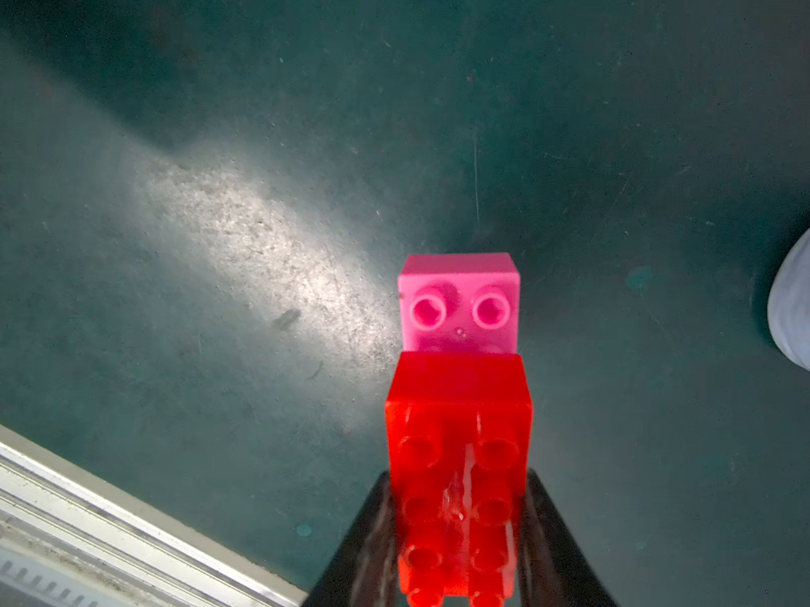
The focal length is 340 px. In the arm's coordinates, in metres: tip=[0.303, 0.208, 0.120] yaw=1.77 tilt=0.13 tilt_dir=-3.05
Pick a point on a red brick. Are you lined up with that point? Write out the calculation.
Red brick: at (456, 462)
Where the gripper would land: (445, 493)
Offset right in the picture: about 0.002 m
Offset up in the picture: about 0.020 m
Picture right, in the arm's axes = (cos(yaw), sin(yaw)) = (cos(1.77), sin(1.77)) = (-0.198, 0.980)
Picture up, in the arm's axes = (-sin(yaw), cos(yaw)) = (-0.980, -0.198)
Move = offset right * picture right + offset up * picture up = 0.002 * (-0.198, 0.980) + 0.020 * (-0.980, -0.198) = (-0.020, -0.002) m
Goal = tip + move = (0.303, 0.208) + (-0.020, -0.002) = (0.283, 0.206) m
Distance to move = sqrt((-0.020)^2 + (-0.002)^2) = 0.02010 m
Lined up (within 0.02 m)? 0.02010 >= 0.02, so no
